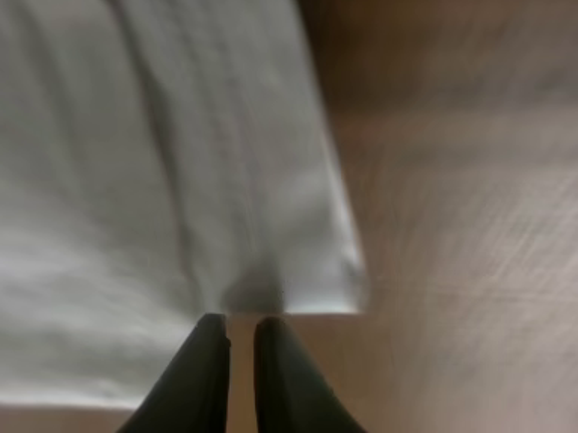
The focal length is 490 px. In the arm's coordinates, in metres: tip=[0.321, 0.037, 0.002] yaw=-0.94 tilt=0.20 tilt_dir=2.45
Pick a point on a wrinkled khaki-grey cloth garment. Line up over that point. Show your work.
Wrinkled khaki-grey cloth garment: pixel (52, 184)
Where the gripper would land: (251, 291)
Gap right in the image ~ -0.043 m
Gap up in the image ~ 0.022 m
Image right, in the arm's axes = (cos(yaw), sin(yaw)) = (cos(-0.94), sin(-0.94)) = (0.590, -0.808)
Image up, in the arm's axes = (-sin(yaw), cos(yaw)) = (0.808, 0.590)
Move = gap right * image right + gap up * image up = -0.043 * (0.590, -0.808) + 0.022 * (0.808, 0.590) = (-0.008, 0.048) m
New position = tip + move = (0.321, 0.037) + (-0.008, 0.048) = (0.313, 0.085) m
Length of the move = sqrt((-0.008)**2 + 0.048**2) = 0.049 m
Lined up before moving (within 0.02 m)? 0.049 >= 0.02, so no
